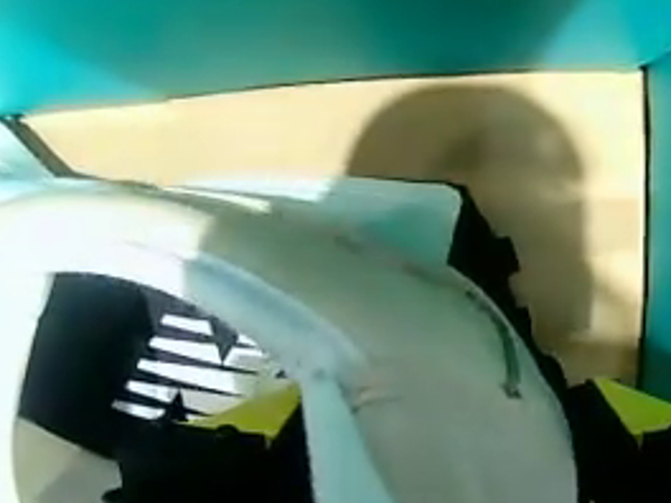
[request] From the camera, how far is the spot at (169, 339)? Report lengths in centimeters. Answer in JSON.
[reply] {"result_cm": 12}
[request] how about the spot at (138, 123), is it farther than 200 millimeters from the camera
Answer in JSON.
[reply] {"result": false}
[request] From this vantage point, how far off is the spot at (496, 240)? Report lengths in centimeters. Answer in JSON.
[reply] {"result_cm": 14}
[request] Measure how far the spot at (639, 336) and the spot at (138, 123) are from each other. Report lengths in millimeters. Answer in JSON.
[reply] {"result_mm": 168}
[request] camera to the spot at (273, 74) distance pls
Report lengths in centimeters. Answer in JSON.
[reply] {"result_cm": 14}
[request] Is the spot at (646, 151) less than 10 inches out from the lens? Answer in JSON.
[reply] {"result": true}
